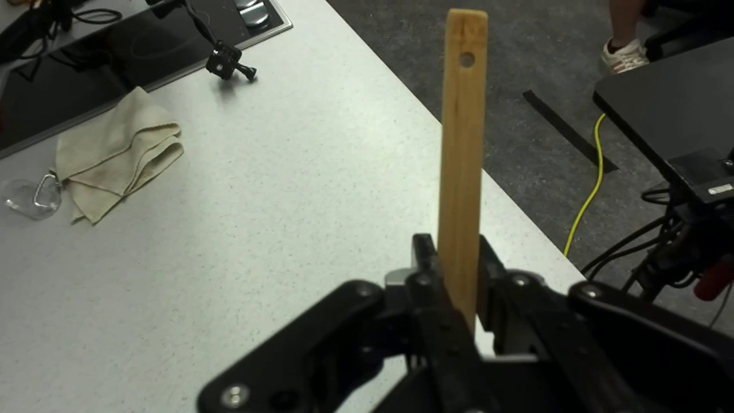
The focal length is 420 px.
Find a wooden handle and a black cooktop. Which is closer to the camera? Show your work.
Wooden handle: at (465, 56), depth ~ 14.3 cm
Black cooktop: at (146, 50), depth ~ 70.6 cm
Comparison: 14.3 < 70.6
Answer: wooden handle
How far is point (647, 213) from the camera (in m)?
1.292
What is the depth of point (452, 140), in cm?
14.2
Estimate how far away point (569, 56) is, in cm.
178.2
